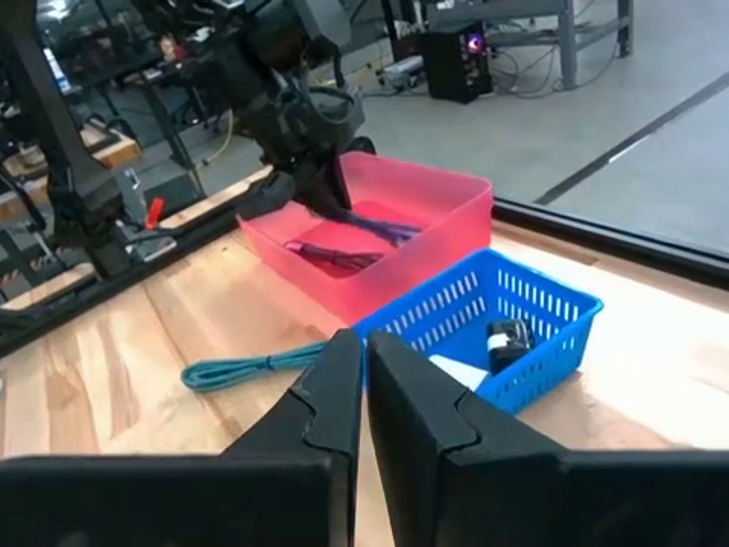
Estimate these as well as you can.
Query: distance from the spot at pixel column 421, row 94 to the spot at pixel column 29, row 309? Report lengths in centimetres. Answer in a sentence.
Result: That's roughly 377.2 cm.
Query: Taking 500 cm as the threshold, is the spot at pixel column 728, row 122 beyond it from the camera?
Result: No.
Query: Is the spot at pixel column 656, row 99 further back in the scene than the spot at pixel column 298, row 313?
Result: Yes.
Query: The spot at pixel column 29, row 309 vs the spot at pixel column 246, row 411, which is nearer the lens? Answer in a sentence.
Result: The spot at pixel column 246, row 411 is nearer the lens.
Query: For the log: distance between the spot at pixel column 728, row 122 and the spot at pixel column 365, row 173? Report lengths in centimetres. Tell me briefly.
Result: Around 242.4 cm, point to point.
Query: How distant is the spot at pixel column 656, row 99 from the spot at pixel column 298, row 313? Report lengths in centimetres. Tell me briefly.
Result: Straight line: 292.6 cm.
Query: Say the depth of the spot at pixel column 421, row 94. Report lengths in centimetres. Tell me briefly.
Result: 398.9 cm or so.
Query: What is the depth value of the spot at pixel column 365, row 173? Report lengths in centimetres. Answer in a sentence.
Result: I'd say 65.9 cm.
